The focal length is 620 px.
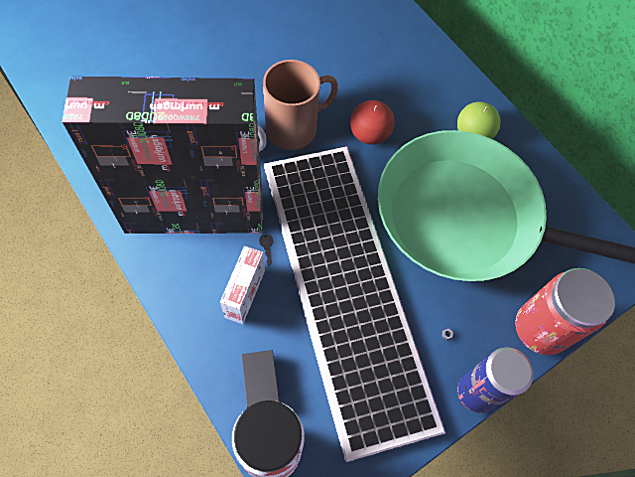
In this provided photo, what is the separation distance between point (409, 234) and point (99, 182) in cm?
42.7

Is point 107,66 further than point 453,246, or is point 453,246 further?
point 107,66

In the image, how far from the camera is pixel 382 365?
796 mm

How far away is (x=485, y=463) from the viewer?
1624 mm

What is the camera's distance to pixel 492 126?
91.9 centimetres

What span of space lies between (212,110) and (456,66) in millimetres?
539

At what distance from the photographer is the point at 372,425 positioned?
0.76m

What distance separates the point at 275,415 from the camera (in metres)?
0.63

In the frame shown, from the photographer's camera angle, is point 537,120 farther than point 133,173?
Yes

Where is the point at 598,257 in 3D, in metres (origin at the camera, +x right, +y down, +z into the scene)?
(0.409, 0.028, 0.893)

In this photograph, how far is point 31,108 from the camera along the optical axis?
0.95 m

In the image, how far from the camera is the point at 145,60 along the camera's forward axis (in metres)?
1.00

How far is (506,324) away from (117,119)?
0.56 metres

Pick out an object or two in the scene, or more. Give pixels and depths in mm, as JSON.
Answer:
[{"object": "keyboard", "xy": [351, 306], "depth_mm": 827}, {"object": "key", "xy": [266, 245], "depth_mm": 873}, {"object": "pan", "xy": [470, 208], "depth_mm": 913}, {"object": "jar", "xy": [565, 311], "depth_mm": 713}]

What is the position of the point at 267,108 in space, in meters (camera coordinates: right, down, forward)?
(-0.072, -0.186, 0.881)

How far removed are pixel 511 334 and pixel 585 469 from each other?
102.7cm

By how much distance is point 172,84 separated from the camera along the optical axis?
65.3 cm

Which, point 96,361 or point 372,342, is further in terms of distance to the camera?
point 96,361
